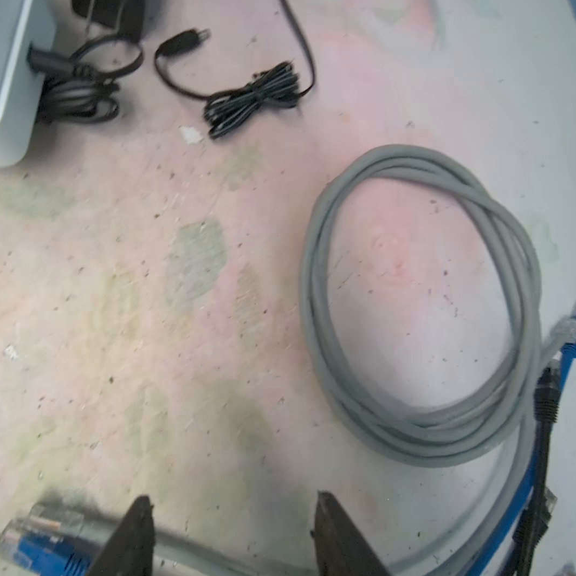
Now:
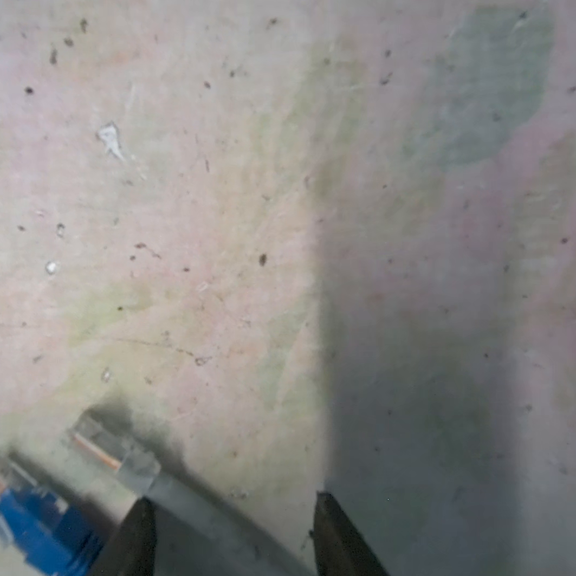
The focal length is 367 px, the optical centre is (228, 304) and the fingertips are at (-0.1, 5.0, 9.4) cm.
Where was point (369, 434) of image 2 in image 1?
[201, 448]
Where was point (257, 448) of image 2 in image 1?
[141, 482]
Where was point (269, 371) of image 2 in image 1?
[133, 436]
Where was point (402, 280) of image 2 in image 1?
[189, 362]
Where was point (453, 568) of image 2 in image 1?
[277, 504]
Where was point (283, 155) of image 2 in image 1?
[105, 326]
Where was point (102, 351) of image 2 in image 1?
[35, 463]
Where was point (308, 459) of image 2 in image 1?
[171, 476]
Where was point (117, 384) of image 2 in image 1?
[48, 478]
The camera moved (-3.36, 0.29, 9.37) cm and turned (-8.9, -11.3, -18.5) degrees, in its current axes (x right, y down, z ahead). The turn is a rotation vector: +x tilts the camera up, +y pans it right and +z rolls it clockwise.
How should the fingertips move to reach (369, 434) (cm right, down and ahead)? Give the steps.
In image 1: (201, 448)
Lens distortion: small
Without the rotation = (201, 448) rotated by (8.9, 11.3, 18.5) degrees = (239, 382)
Disparity in x = 239 - 369 = -130 px
Pixels from centre = 239 - 228 = 11 px
Depth = (focal length · move right - pixels from centre · move ahead) / disparity = (367 · (-3.36) - 11 · 9.37) / (-130) = (-1233.12 - 103.07) / (-130) = -1336.19 / (-130) = 10.3 cm
Right of the camera ≈ 3.9 cm
Down from the camera ≈ 3.4 cm
From the fingertips = (right, down, depth) - fingertips = (3.9, 3.4, 10.3) - (-0.1, 5.0, 9.4) = (4.0, -1.6, 0.9) cm
If I closed now, would that point be between the fingertips? maybe
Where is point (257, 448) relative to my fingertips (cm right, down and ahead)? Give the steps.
In image 1: (141, 482)
Lens distortion: small
Without the rotation = (141, 482) rotated by (8.9, 11.3, 18.5) degrees = (178, 390)
Disparity in x = 178 - 257 = -79 px
Pixels from centre = 178 - 228 = -50 px
Depth = (focal length · move right - pixels from centre · move ahead) / disparity = (367 · (-3.36) - (-50) · 9.37) / (-79) = (-1233.12 - (-468.5)) / (-79) = -764.62 / (-79) = 9.7 cm
Right of the camera ≈ 0.8 cm
Down from the camera ≈ 3.6 cm
From the fingertips = (right, down, depth) - fingertips = (0.8, 3.6, 9.7) - (-0.1, 5.0, 9.4) = (0.9, -1.4, 0.3) cm
If I closed now, would that point be between the fingertips? maybe
